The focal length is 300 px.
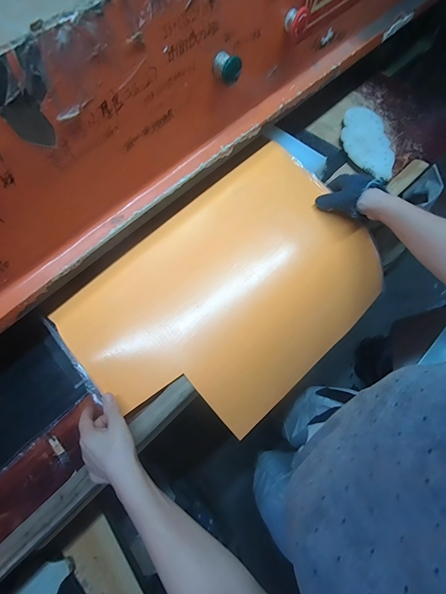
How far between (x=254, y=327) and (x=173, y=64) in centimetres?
43.4

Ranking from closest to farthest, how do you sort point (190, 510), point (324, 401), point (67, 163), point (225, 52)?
point (67, 163) < point (225, 52) < point (324, 401) < point (190, 510)

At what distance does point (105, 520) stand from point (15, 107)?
2.189 feet

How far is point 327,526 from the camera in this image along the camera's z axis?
23.8 centimetres

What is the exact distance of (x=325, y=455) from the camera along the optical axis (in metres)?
0.306

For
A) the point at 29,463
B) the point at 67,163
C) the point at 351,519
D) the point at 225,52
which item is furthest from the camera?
the point at 29,463

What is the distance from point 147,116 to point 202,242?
0.255 meters

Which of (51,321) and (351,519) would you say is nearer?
(351,519)

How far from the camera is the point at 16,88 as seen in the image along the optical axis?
0.913 feet

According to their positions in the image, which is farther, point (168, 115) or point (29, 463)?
point (29, 463)

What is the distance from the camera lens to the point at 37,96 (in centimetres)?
29.4

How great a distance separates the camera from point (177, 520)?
13.30 inches

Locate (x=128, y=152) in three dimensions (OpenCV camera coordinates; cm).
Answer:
(-13.2, -20.2, 41.3)

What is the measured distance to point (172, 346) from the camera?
0.482 meters

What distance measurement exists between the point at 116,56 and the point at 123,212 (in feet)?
0.645

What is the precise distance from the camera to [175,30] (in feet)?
1.150

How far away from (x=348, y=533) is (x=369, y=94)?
91.2cm

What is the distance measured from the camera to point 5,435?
0.492 metres

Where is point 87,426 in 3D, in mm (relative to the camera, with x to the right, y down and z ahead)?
(-189, 180, 412)

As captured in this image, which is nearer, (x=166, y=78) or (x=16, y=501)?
(x=166, y=78)

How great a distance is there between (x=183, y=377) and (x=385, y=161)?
1.945 ft

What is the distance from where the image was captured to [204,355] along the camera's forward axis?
50.7 centimetres

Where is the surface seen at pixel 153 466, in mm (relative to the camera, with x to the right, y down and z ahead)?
(-228, 554, 965)
